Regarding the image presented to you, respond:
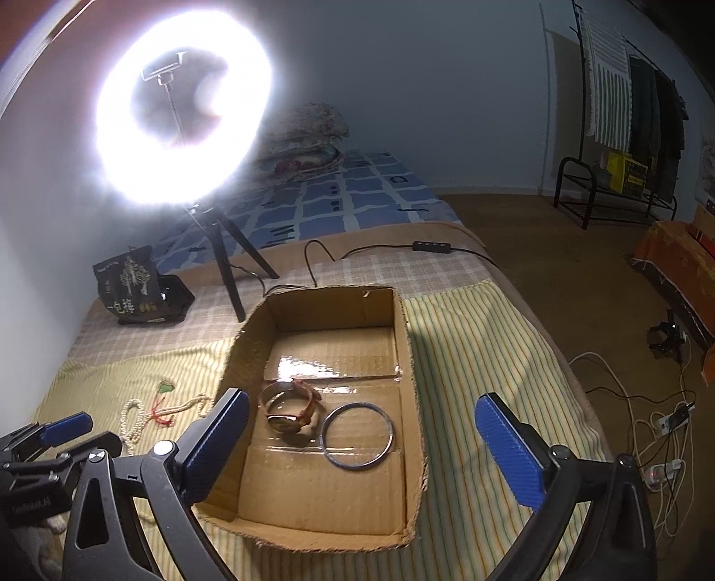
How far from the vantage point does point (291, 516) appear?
183 millimetres

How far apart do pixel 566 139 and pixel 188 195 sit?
223.4 cm

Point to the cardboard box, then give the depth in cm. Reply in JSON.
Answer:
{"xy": [413, 429], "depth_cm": 19.9}

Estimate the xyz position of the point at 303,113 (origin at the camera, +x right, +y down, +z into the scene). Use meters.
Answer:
(-0.213, -0.739, 0.823)

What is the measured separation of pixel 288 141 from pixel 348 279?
2.618 feet

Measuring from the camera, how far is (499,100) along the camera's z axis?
1158 millimetres

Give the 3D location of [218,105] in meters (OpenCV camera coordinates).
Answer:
(-0.175, -0.254, 0.235)

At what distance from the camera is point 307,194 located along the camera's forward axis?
86.9 centimetres

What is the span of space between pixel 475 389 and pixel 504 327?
99 millimetres

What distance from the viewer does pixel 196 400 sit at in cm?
28.8

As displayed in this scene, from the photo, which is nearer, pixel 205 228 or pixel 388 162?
pixel 205 228

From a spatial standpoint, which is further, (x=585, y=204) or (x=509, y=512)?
(x=585, y=204)

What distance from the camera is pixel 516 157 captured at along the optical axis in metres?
1.42

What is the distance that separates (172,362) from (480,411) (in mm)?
406

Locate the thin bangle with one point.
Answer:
(358,436)

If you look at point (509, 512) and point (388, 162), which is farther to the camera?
point (388, 162)

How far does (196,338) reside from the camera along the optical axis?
37.3cm

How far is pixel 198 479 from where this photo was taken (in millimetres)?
61

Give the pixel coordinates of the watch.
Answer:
[288,409]

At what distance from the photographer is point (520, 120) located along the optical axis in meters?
1.23
